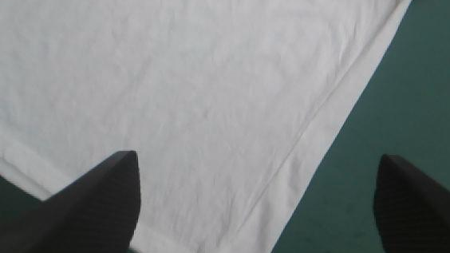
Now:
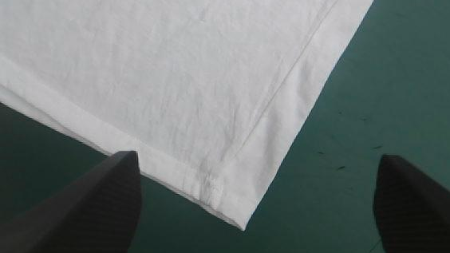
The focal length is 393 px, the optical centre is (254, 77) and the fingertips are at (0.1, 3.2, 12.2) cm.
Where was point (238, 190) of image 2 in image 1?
out of view
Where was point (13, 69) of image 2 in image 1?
[33, 159]
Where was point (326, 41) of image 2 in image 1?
[314, 139]
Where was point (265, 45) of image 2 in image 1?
[259, 140]
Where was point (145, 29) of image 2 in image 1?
[154, 125]
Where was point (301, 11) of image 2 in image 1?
[292, 113]
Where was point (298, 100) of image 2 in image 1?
[288, 191]
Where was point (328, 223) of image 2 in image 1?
out of view
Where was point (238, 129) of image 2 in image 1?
[234, 216]
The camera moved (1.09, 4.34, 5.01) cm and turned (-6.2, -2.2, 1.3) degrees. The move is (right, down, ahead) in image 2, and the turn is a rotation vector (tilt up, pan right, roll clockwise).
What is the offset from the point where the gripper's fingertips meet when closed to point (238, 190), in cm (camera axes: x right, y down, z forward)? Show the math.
In image 1: out of view, so can't triangulate
Depth by eye ≈ 30.4 cm
Right of the camera = (x − centre x) × depth ÷ focal length = (238 − 254) × 30.4 ÷ 393 = -1.2 cm
Down from the camera = (y − centre y) × depth ÷ focal length = (190 − 77) × 30.4 ÷ 393 = 8.7 cm
From the fingertips = (right, down, depth) − fingertips = (-1.2, 8.7, 30.4) − (0.1, 3.2, 12.2) = (-1.3, 5.5, 18.2) cm
Is that point where the fingertips would close? no
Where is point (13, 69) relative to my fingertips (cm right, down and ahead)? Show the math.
In image 1: (33, 159)
Lens distortion: small
Corrected for the turn = (33, 159) rotated by (6.2, 2.2, -1.3) degrees = (57, 119)
Parallax in y = 119 − 69 = 50 px
Pixels from centre = 119 − 77 = 42 px
Depth = (focal length × move down − pixels from centre × move ahead) ÷ parallax = (393 × 4.34 − 42 × 5.01) ÷ 50 = (1705.62 − 210.42) ÷ 50 = 1495.2 ÷ 50 = 29.9 cm
Right of the camera ≈ -18.1 cm
Down from the camera ≈ -0.6 cm
From the fingertips = (right, down, depth) − fingertips = (-18.1, -0.6, 29.9) − (0.1, 3.2, 12.2) = (-18.2, -3.8, 17.7) cm
Is that point where the fingertips would close? no
